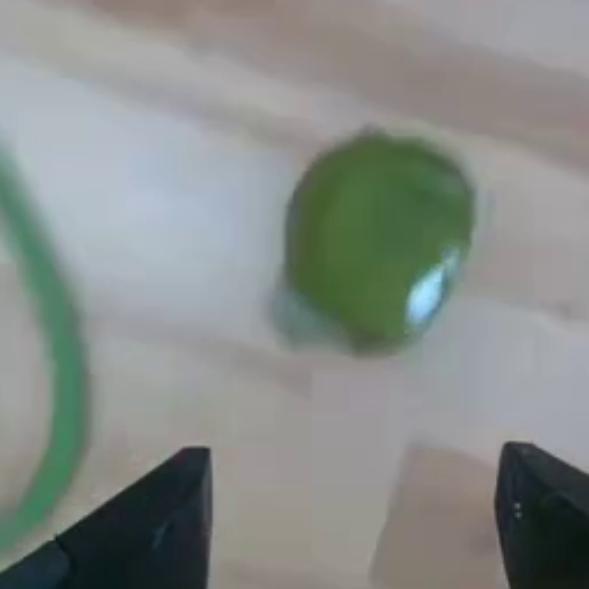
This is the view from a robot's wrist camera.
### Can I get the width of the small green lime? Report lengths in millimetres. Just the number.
47

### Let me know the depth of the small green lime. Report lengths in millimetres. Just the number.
180

